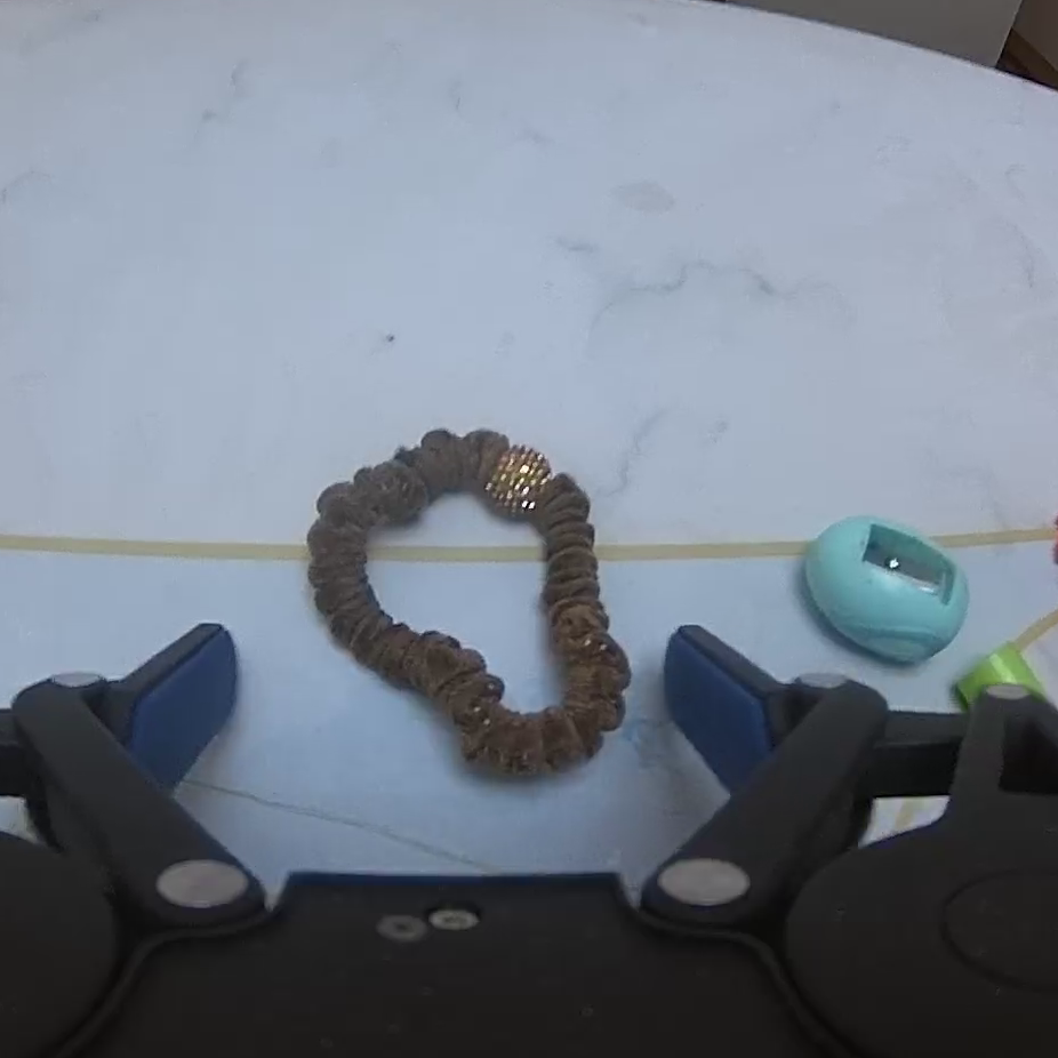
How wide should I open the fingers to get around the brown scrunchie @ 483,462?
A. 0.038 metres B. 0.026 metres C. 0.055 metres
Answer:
C.
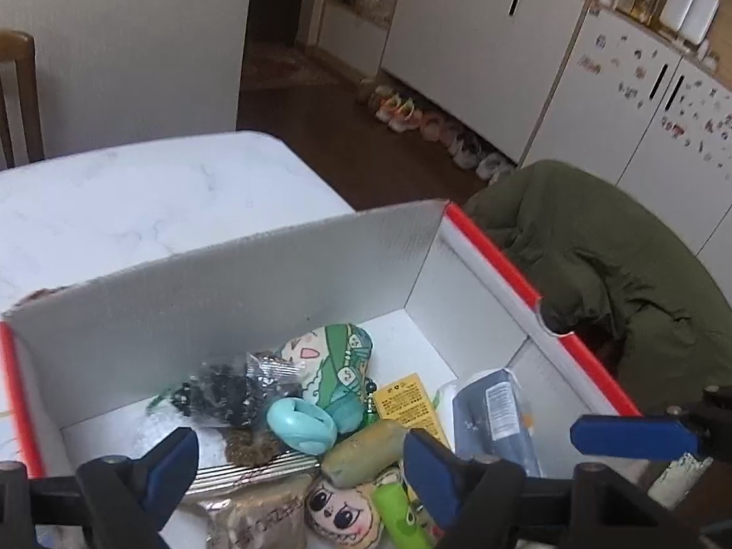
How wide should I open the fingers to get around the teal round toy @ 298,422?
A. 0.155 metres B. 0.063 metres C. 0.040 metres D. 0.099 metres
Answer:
C.
